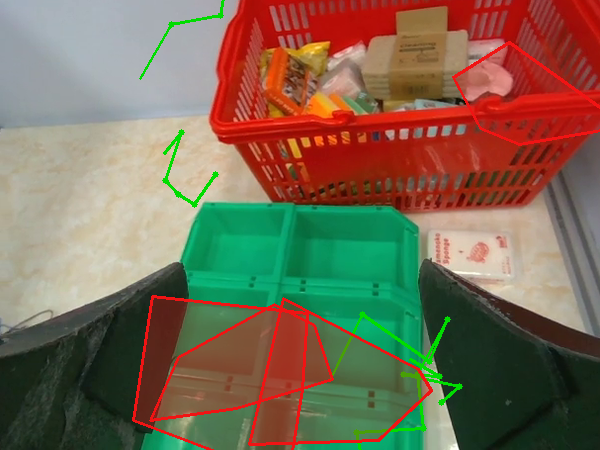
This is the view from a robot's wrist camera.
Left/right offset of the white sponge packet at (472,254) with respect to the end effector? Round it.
22 cm right, roughly.

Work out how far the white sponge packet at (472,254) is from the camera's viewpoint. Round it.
Estimated at 53 cm.

